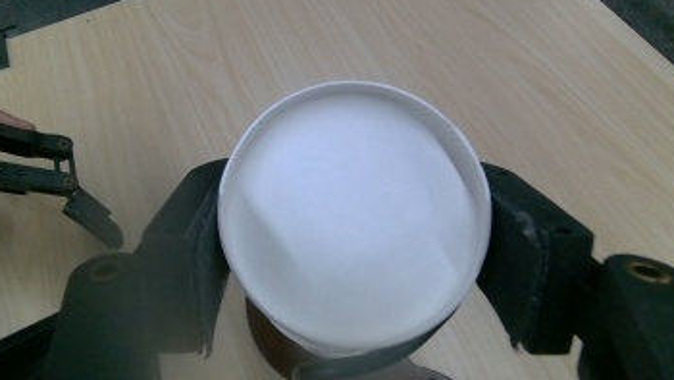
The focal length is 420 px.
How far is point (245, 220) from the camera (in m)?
0.08
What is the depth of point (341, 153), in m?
0.09
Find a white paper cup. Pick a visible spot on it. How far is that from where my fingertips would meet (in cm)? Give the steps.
Where the fingertips would meet: at (342, 195), depth ≈ 11.2 cm
White paper cup: at (357, 207), depth ≈ 8.2 cm
Ahead = object depth − fingertip depth = 8.2 − 11.2 = -3.0 cm
Right of the fingertips ≈ 0.1 cm
Down from the fingertips ≈ 0.0 cm
Straight-line distance = √(ahead² + right² + down²) = √((-3.0)² + 0.1² + 0.0²) = 3.0 cm
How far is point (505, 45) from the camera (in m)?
0.36
